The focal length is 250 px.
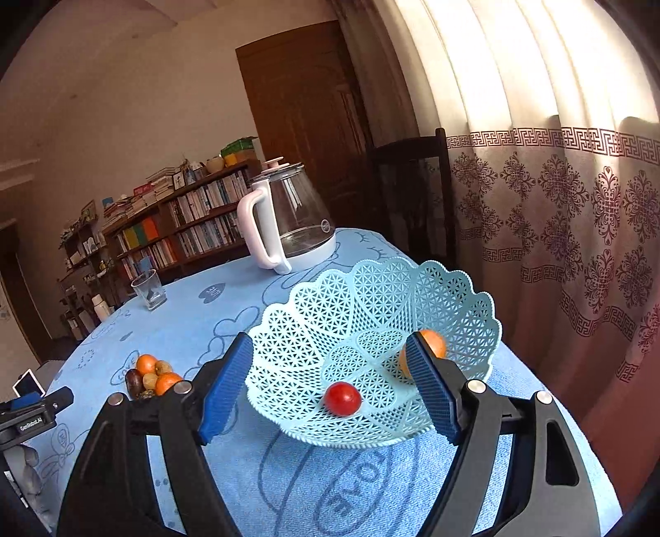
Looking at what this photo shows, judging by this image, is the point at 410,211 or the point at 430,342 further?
the point at 410,211

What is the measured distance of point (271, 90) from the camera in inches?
59.15

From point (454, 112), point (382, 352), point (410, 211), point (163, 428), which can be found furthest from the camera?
point (410, 211)

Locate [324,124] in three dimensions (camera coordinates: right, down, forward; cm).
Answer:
(-2.5, -106.2, 163.2)

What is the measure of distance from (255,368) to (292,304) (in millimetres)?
90

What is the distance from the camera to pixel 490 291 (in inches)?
31.35

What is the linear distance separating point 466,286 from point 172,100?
2.329 metres

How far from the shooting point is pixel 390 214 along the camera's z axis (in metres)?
1.273

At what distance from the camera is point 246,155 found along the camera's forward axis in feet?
5.118

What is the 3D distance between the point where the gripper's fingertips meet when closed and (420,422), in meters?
0.087

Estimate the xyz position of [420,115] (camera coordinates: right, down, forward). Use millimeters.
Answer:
(449, -750, 1003)

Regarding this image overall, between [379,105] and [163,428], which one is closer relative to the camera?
[163,428]

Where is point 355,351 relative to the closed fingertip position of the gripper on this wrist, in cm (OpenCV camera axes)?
(2.7, 4.4, 11.7)

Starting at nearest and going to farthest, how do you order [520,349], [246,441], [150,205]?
[246,441]
[520,349]
[150,205]

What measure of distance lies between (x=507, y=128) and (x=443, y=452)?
844 mm

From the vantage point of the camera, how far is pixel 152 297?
487mm

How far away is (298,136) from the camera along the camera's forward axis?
165.9 cm

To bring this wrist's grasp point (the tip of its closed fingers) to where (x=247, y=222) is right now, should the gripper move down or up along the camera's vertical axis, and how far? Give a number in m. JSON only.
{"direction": "up", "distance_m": 0.111}

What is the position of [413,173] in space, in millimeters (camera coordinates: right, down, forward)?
(384, -434, 1029)

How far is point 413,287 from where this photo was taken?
26.6 cm

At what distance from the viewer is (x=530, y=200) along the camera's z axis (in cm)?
50.5

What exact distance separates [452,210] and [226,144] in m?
1.593

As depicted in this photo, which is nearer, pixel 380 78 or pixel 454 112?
pixel 454 112

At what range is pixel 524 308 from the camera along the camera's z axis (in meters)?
0.634

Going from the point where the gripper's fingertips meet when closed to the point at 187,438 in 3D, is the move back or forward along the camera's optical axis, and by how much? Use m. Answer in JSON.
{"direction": "back", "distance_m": 0.079}

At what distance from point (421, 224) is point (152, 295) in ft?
3.523

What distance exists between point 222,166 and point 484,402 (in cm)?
183.4
